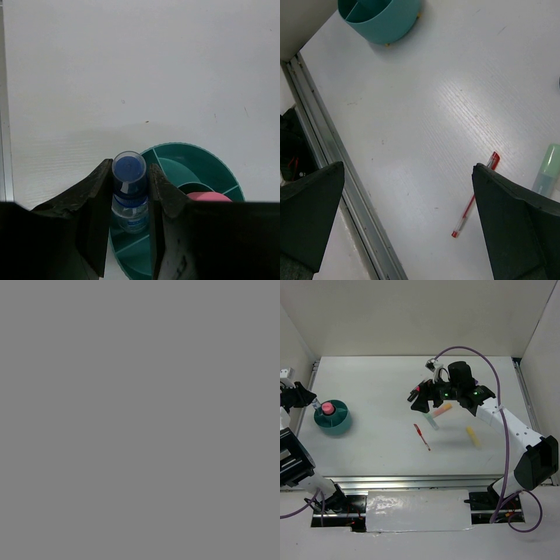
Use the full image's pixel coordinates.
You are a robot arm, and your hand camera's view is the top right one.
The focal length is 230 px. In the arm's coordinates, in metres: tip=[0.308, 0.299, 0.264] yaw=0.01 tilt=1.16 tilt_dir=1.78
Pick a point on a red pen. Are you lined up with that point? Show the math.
Red pen: at (464, 216)
Spot straight below the gripper: (476, 184)
Gap right in the picture ≈ -0.021 m
Gap up in the picture ≈ -0.049 m
Picture right, in the arm's axes = (cos(yaw), sin(yaw)) = (cos(0.01), sin(0.01)) = (1.000, 0.010)
Picture up, in the arm's axes = (-sin(yaw), cos(yaw)) = (-0.010, 1.000)
Move = gap right · picture right + gap up · picture up = -0.021 · (1.000, 0.010) + (-0.049) · (-0.010, 1.000) = (-0.021, -0.049) m
Target = tip + move = (0.308, 0.299) + (-0.021, -0.049) = (0.287, 0.250) m
Length of the move = √((-0.021)² + (-0.049)²) = 0.053 m
Lined up (within 0.02 m)? 0.053 ≥ 0.02, so no
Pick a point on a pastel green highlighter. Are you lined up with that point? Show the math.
Pastel green highlighter: at (549, 168)
Spot straight below the gripper: (476, 184)
Gap right in the picture ≈ 0.103 m
Gap up in the picture ≈ 0.019 m
Picture right, in the arm's axes = (cos(yaw), sin(yaw)) = (cos(0.01), sin(0.01)) = (1.000, 0.010)
Picture up, in the arm's axes = (-sin(yaw), cos(yaw)) = (-0.010, 1.000)
Move = gap right · picture right + gap up · picture up = 0.103 · (1.000, 0.010) + 0.019 · (-0.010, 1.000) = (0.103, 0.020) m
Target = tip + move = (0.308, 0.299) + (0.103, 0.020) = (0.411, 0.319) m
Length of the move = √(0.103² + 0.020²) = 0.105 m
Lined up (within 0.02 m)? 0.105 ≥ 0.02, so no
